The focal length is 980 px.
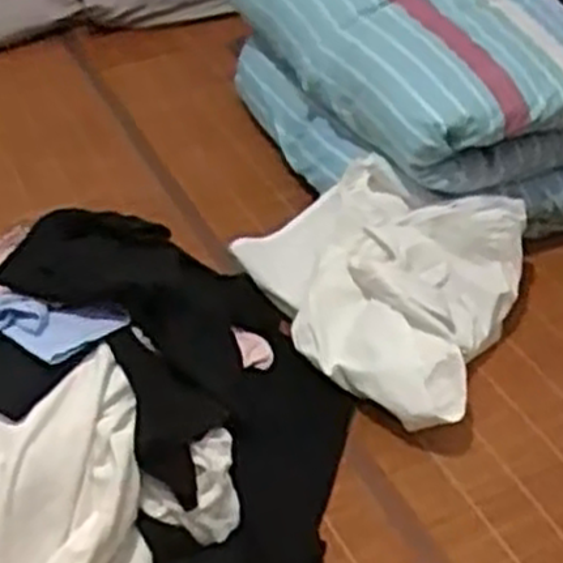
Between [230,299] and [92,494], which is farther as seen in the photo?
[230,299]

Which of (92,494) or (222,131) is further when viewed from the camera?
(222,131)

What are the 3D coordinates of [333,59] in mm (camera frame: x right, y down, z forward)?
(75, -317, 1407)

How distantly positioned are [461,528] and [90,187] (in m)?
0.989

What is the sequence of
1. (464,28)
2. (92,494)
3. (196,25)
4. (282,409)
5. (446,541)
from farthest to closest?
1. (196,25)
2. (464,28)
3. (282,409)
4. (446,541)
5. (92,494)

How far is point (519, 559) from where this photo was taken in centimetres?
105.0

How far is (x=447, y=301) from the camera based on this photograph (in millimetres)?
1251

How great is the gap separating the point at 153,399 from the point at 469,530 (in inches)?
14.68

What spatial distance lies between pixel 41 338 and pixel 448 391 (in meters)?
0.459

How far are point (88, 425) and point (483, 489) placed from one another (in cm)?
44.7

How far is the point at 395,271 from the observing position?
124.3 cm

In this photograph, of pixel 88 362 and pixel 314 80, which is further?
pixel 314 80

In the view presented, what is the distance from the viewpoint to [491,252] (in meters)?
1.252

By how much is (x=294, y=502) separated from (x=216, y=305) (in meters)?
0.293

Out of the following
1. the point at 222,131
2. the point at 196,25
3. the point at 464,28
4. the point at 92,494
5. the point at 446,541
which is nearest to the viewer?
the point at 92,494

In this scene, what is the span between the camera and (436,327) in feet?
3.848

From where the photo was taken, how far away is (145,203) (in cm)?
174.0

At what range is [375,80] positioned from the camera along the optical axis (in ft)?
4.576

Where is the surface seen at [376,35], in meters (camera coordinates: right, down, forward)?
(0.137, -0.352, 1.412)

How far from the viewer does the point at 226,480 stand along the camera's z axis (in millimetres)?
1048

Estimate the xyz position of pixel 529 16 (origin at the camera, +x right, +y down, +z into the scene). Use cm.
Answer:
(35.7, -38.2, 142.2)

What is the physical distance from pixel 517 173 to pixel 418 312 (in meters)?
0.264

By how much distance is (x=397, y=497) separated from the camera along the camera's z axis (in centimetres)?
110.4
